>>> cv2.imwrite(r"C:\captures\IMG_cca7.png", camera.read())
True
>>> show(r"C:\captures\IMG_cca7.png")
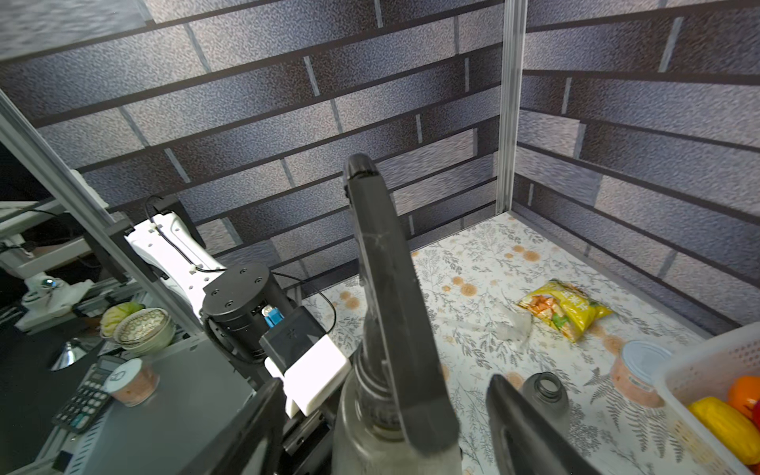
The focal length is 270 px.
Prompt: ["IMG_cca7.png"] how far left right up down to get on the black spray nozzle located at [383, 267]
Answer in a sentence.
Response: The in-plane displacement between the gripper axis and the black spray nozzle located at [383, 267] amounts to 0.0 in left and 1.8 in up.

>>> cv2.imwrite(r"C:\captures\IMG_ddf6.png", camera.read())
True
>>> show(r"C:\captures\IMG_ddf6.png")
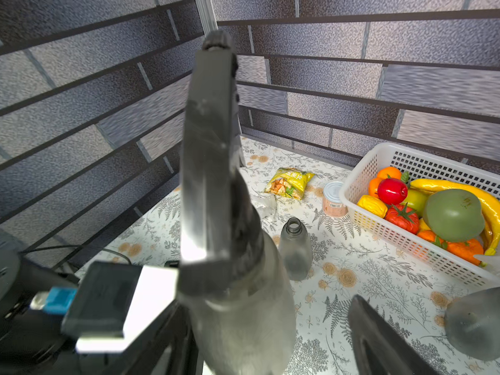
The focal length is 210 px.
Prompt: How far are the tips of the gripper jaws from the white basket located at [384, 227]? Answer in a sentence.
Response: The gap from the gripper tips to the white basket located at [384, 227] is around 17.7 in.

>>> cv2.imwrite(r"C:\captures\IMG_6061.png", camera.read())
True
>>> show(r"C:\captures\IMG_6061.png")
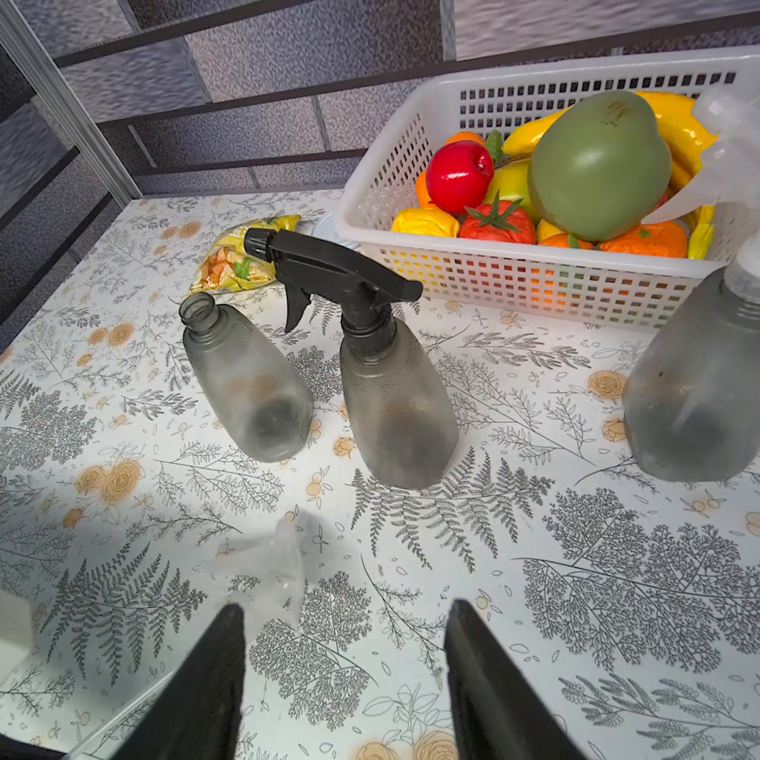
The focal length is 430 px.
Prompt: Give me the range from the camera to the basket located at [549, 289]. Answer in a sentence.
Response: Seen from the camera, the basket located at [549, 289] lies at a depth of 14.0 in.

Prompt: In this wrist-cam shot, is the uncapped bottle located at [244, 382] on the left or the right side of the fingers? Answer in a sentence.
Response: For alignment with the uncapped bottle located at [244, 382], the direction of travel is left.

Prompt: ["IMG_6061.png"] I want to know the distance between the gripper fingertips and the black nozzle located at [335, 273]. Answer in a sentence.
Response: The gap between the jaw tips and the black nozzle located at [335, 273] is about 6.1 in.

